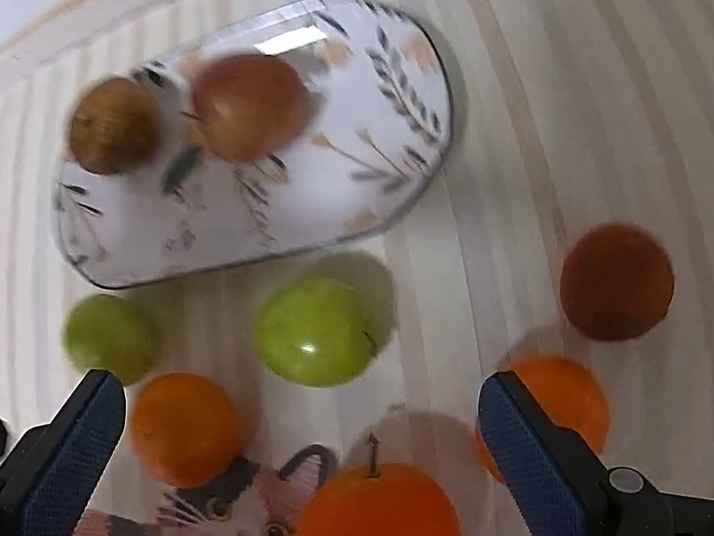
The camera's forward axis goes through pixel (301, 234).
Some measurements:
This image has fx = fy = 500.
Operator: Give three numbers, x, y, z, in meters: the position of the green apple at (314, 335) relative to the camera, with axes x right, y down, z forward.
Robot: [0.007, 0.044, 0.230]
